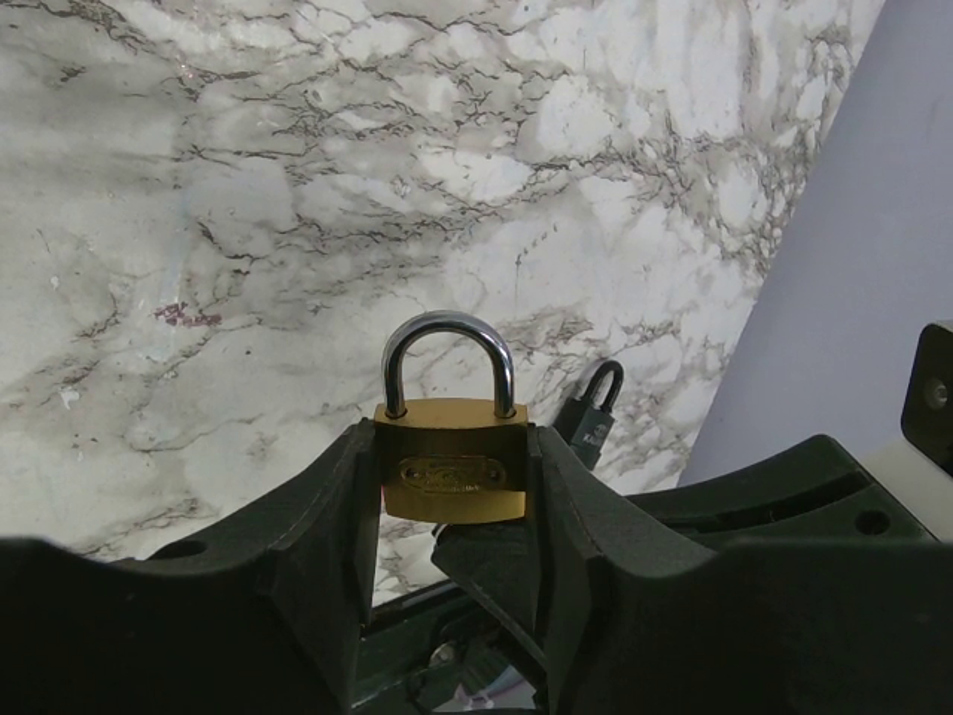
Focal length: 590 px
Suppose we store range-from-camera for the brass padlock seen at (451, 453) and the black padlock seen at (584, 423). Which gets the minimum of the two ranges, the black padlock seen at (584, 423) or the brass padlock seen at (451, 453)?
Answer: the brass padlock
To make the black padlock seen at (584, 423) as far from the camera as the brass padlock seen at (451, 453), which way would the black padlock seen at (584, 423) need to move, toward the camera or away from the camera?
Answer: toward the camera
